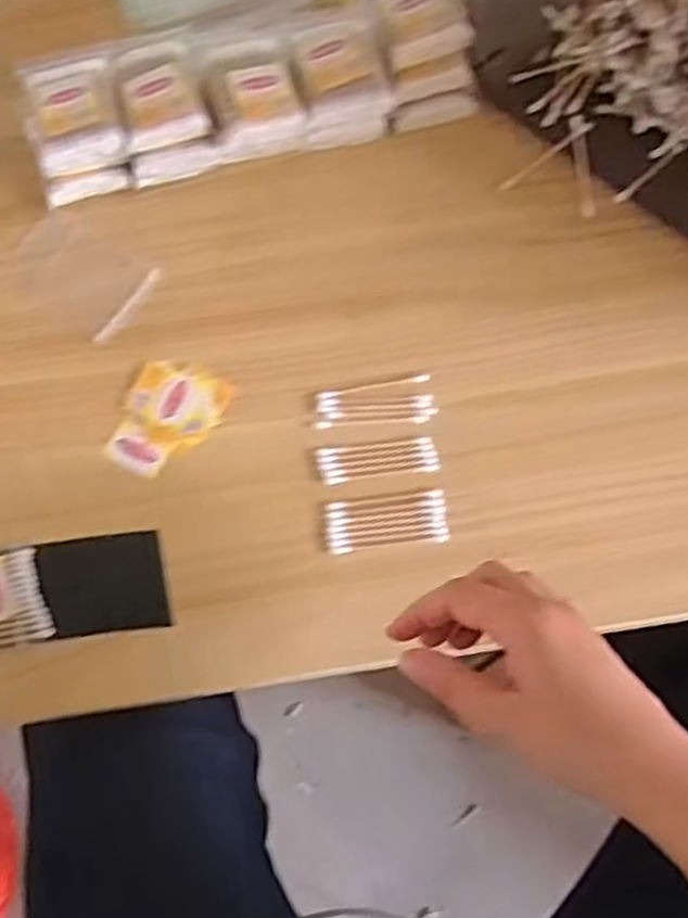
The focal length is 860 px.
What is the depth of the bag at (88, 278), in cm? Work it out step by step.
Edge pixels: (19, 241), (139, 312)
Actual size ≈ 9.7 cm
Apparent size = sqrt((139 - 19)^2 + (312 - 241)^2) = 139 px
Distance = focal length * actual size / apparent size = 860 * 9.7 / 139 = 60.0 cm
